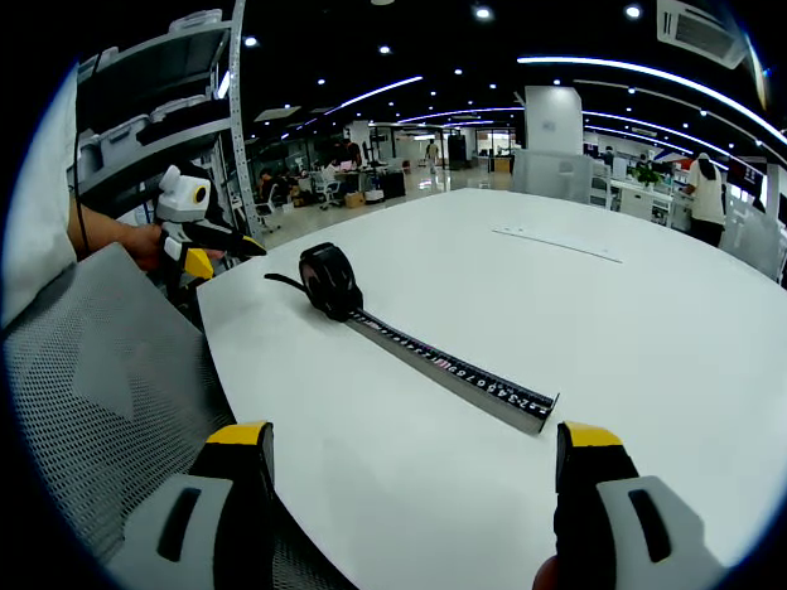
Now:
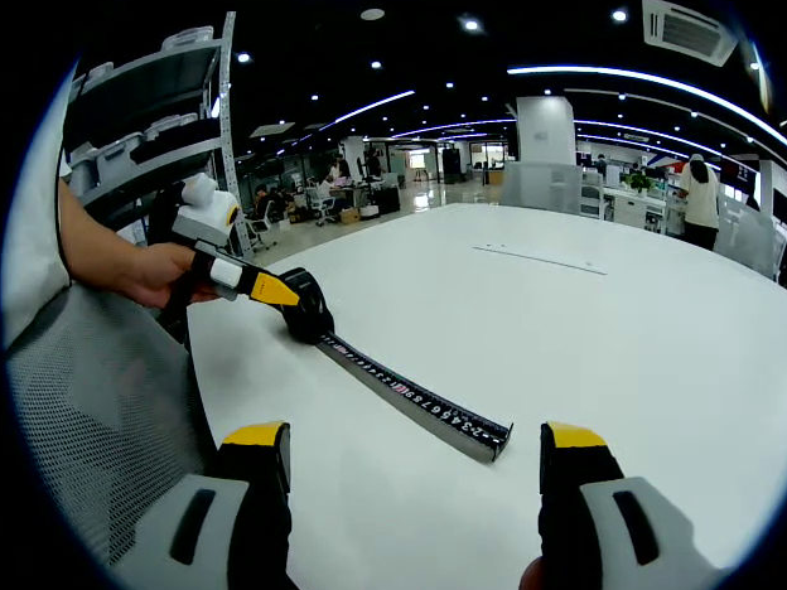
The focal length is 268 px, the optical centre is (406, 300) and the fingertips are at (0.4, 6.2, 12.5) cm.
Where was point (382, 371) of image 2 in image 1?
[421, 346]
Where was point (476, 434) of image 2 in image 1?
[523, 405]
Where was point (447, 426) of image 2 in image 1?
[492, 399]
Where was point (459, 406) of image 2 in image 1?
[504, 379]
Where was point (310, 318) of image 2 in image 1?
[339, 294]
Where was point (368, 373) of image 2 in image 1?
[406, 349]
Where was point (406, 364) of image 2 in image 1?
[442, 340]
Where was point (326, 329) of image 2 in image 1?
[354, 306]
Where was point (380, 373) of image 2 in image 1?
[418, 349]
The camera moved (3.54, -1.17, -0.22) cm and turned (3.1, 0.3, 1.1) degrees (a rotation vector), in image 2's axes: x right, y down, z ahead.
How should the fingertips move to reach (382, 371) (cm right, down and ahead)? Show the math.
Same point in image 1: (421, 346)
Lens distortion: small
Without the rotation = (421, 346) rotated by (-3.1, -0.3, -1.1) degrees = (421, 361)
Disparity in x = 421 - 382 = 39 px
Pixels from centre = 421 - 406 = 15 px
Depth = (focal length * move right - pixels from centre * move ahead) / disparity = (268 * 3.54 - 15 * (-0.22)) / 39 = (948.72 - (-3.3)) / 39 = 952.02 / 39 = 24.4 cm
Right of the camera = (x - centre x) * depth / focal length = (382 - 406) * 24.4 / 268 = -2.2 cm
Down from the camera = (y - centre y) * depth / focal length = (371 - 300) * 24.4 / 268 = 6.5 cm
From the fingertips = (right, down, depth) - fingertips = (-2.2, 6.5, 24.4) - (0.4, 6.2, 12.5) = (-2.6, 0.3, 11.9) cm
Would closing now pinch that exact spot? no
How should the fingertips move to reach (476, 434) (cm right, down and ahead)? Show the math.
Same point in image 1: (523, 405)
Lens distortion: too large to triangulate
Depth by eye: about 17.3 cm
Right of the camera: about 5.0 cm
Down from the camera: about 9.7 cm
From the fingertips = (right, down, depth) - fingertips = (5.0, 9.7, 17.3) - (0.4, 6.2, 12.5) = (4.6, 3.5, 4.8) cm
Would closing now pinch that exact spot? no
